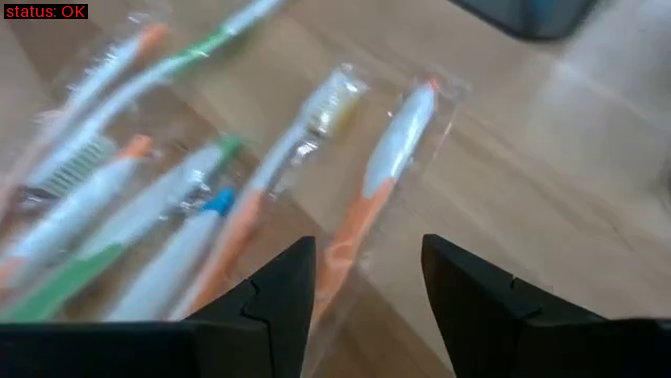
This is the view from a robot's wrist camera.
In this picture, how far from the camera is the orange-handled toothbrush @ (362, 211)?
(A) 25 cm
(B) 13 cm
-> B
